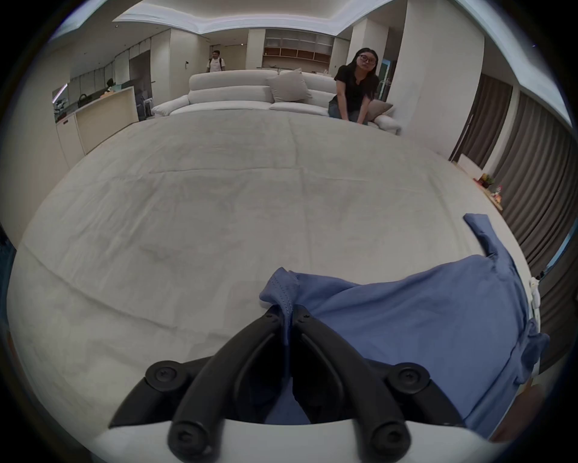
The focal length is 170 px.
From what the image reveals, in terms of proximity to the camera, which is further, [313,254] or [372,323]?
[313,254]

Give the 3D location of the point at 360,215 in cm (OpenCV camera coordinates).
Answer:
(8.9, -2.0, 20.1)

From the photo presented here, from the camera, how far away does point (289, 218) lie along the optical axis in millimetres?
181

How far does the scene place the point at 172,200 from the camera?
0.595 feet

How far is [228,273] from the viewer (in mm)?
134

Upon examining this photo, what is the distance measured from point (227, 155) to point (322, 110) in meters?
1.635

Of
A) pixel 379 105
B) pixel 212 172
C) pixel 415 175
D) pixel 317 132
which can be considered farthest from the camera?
pixel 379 105

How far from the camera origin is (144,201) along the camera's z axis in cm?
17.5

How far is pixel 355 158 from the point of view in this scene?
320 mm

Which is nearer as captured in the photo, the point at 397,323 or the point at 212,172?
the point at 397,323

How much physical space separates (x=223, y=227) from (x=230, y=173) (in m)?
0.102

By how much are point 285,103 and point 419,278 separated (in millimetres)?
1945

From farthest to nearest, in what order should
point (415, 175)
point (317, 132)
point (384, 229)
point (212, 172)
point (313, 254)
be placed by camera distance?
point (317, 132) → point (415, 175) → point (212, 172) → point (384, 229) → point (313, 254)

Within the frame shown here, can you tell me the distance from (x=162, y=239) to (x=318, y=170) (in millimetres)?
234

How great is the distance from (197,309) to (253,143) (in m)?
0.304

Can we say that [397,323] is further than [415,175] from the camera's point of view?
No

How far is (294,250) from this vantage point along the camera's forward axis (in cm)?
15.6

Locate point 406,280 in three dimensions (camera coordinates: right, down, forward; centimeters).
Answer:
(10.7, 4.4, 12.9)

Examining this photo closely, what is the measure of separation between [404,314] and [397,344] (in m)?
0.028

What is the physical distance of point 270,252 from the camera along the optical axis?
5.98 inches

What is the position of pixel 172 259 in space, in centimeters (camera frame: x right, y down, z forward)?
(-10.7, 2.5, 13.3)

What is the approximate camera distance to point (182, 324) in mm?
100

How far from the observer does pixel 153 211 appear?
16.6cm
